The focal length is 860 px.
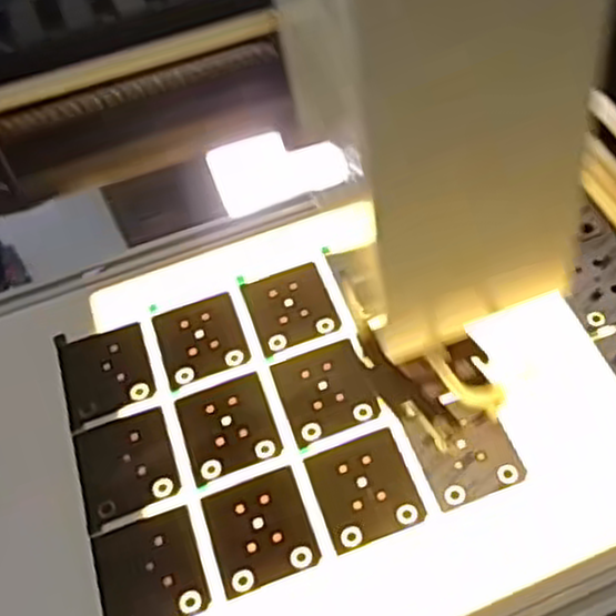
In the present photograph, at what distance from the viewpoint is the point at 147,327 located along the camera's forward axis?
1.887 feet

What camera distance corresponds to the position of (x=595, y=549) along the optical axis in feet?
1.442

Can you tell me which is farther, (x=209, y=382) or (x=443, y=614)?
(x=209, y=382)

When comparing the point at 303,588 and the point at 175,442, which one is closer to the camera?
the point at 303,588

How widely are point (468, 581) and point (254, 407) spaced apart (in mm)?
164

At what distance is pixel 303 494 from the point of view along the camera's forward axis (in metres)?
0.483

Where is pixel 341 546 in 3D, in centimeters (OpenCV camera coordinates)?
(1.9, 12.8, 46.3)

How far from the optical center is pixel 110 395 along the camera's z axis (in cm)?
55.0

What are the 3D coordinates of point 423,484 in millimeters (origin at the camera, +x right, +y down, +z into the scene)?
(65, 98, 474)

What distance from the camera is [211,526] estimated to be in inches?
18.94

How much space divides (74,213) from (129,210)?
24.2 cm

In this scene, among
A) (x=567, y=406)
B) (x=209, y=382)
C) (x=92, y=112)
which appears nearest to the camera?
(x=92, y=112)

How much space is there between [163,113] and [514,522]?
0.283m

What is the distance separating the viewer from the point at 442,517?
46.1 centimetres

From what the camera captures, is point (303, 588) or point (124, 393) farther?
point (124, 393)

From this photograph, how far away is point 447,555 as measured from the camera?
45.1 centimetres

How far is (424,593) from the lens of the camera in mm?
445

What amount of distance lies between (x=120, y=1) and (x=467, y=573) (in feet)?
1.440

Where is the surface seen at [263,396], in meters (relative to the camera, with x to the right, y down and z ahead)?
(-0.025, 0.054, 0.530)

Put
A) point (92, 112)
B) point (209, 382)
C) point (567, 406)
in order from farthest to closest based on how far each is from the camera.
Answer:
point (209, 382) → point (567, 406) → point (92, 112)

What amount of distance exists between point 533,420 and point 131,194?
1.275ft

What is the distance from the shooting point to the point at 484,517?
0.457 metres

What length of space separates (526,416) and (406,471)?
3.03 inches
